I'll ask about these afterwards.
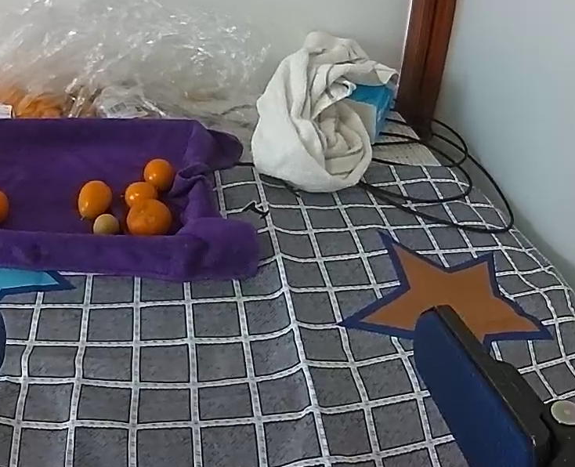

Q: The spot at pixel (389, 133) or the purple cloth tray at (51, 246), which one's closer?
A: the purple cloth tray at (51, 246)
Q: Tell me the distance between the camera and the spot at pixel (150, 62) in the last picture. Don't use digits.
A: twenty-three inches
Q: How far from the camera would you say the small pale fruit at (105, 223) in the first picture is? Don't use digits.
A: seventeen inches
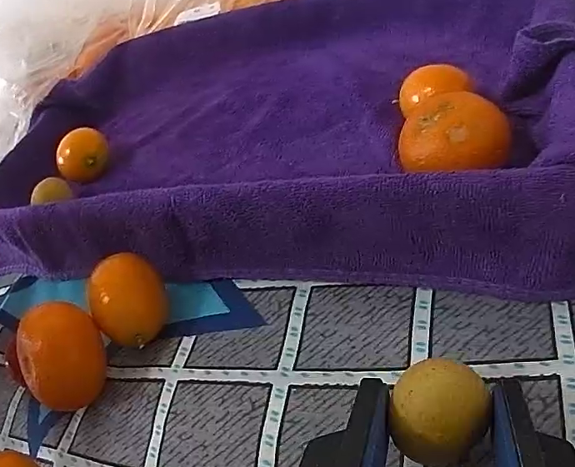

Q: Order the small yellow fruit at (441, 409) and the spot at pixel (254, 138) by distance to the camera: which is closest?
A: the small yellow fruit at (441, 409)
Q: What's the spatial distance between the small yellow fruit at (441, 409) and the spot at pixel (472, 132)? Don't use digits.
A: four inches
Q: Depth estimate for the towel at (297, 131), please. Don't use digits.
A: ten inches
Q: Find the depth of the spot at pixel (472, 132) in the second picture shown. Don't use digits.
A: six inches
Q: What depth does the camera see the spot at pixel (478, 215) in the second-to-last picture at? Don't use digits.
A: twenty-one inches
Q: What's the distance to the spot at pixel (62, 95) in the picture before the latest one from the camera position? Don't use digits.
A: twenty-three inches
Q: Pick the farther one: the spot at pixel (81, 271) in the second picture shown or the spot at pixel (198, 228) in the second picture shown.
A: the spot at pixel (81, 271) in the second picture shown
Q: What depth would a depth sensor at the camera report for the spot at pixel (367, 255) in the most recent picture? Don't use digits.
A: six inches
